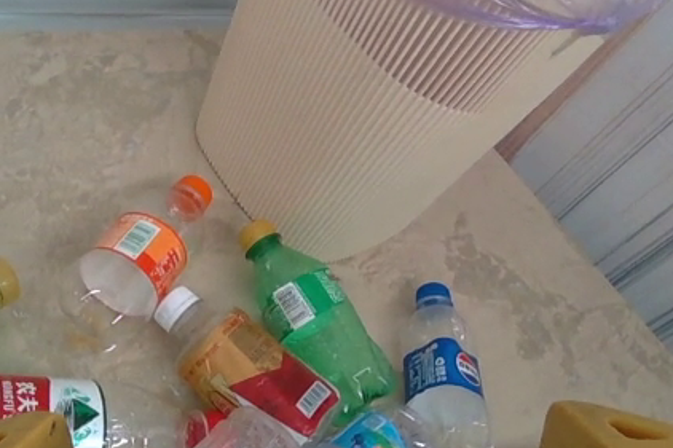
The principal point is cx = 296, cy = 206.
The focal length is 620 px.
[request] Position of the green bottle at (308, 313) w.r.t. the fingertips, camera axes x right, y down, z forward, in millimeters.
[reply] 7, 40, 337
